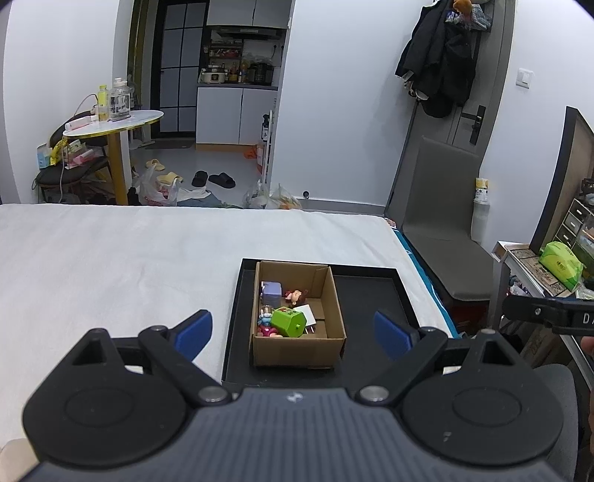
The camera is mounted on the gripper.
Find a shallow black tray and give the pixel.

column 368, row 297

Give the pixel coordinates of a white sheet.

column 111, row 260

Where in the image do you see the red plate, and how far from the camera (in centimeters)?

Can't see any red plate.

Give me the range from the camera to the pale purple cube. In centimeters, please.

Around 54 centimeters.

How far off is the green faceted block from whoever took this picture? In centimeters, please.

Around 47 centimeters.

